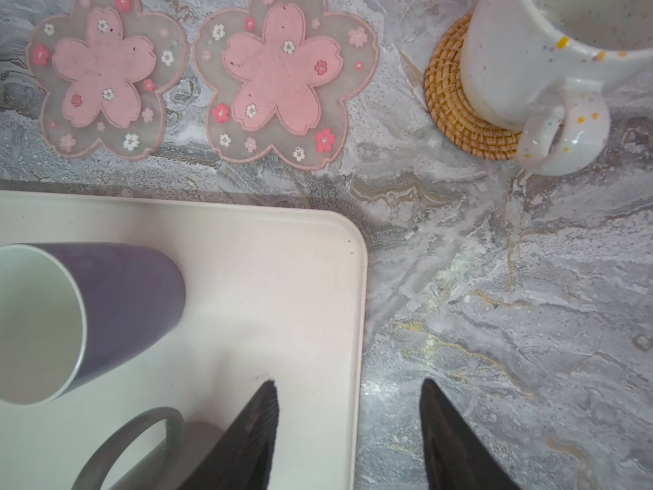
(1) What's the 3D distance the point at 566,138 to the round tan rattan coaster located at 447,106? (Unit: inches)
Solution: 4.1 inches
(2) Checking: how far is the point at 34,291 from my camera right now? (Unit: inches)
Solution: 7.6 inches
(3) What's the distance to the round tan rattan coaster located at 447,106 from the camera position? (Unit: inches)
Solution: 7.8 inches
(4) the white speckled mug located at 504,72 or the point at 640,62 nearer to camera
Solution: The point at 640,62
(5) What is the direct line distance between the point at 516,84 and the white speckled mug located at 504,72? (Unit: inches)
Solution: 0.3 inches
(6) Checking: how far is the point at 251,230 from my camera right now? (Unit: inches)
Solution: 9.1 inches
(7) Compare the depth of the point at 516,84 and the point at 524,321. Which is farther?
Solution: The point at 524,321
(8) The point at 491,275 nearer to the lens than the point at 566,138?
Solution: No
